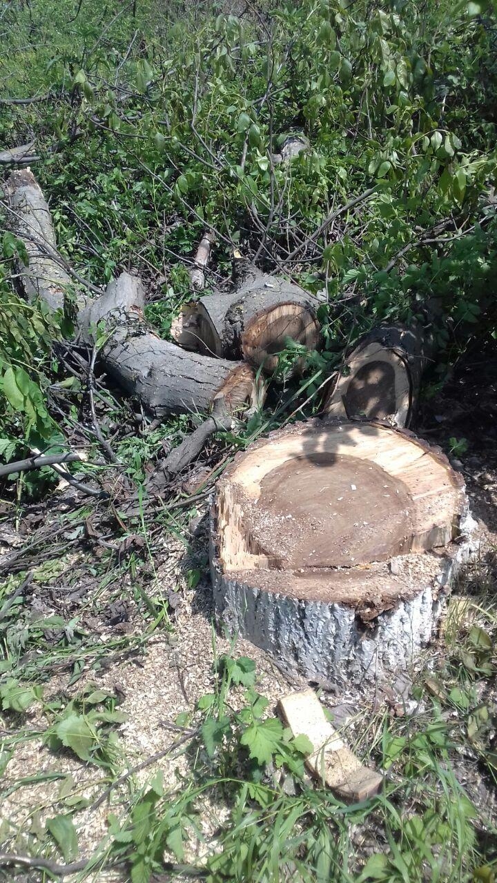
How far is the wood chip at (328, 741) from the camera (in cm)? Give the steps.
Edges: (283, 696), (366, 799)
Real size ~ 37.4 cm
Size in the image = sqrt((366 - 283)**2 + (799 - 696)**2) = 132 px
Focal length ~ 600 px
Distance = focal length * real size / size in the image = 600 * 37.4 / 132 = 170.0 cm
